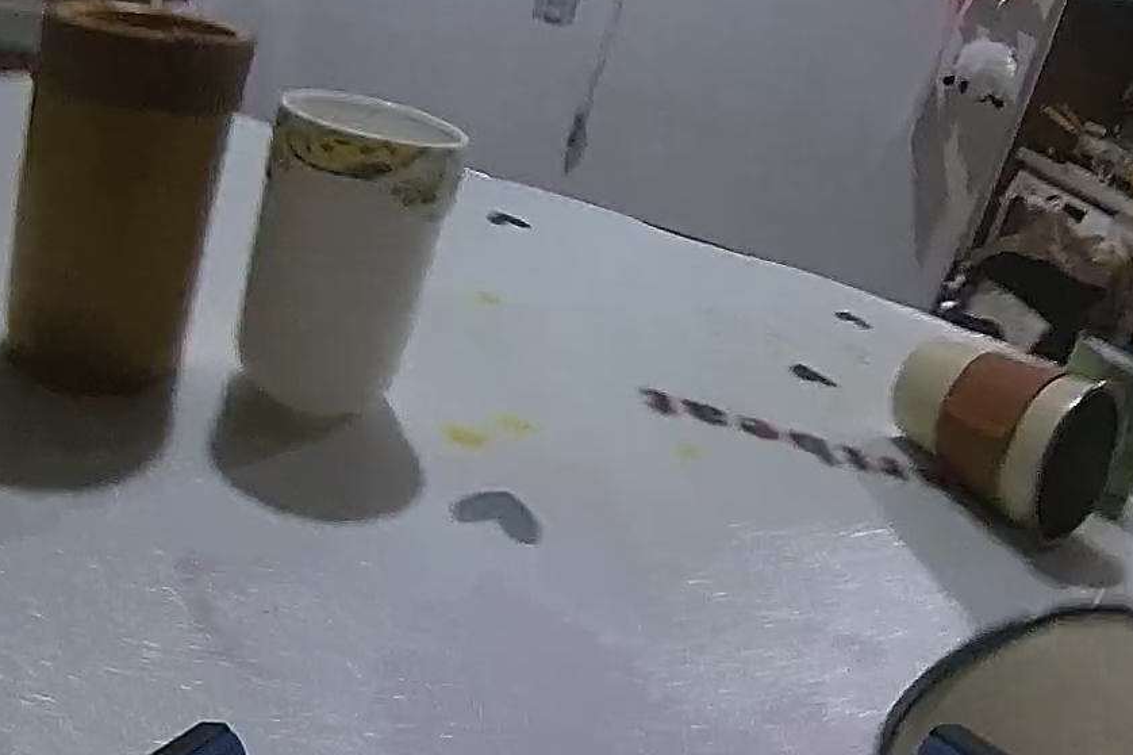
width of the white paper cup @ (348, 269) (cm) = 5.8
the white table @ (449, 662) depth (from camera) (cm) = 25.1
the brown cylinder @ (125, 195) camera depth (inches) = 10.9
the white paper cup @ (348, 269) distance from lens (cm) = 30.5
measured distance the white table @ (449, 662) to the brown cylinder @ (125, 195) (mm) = 172
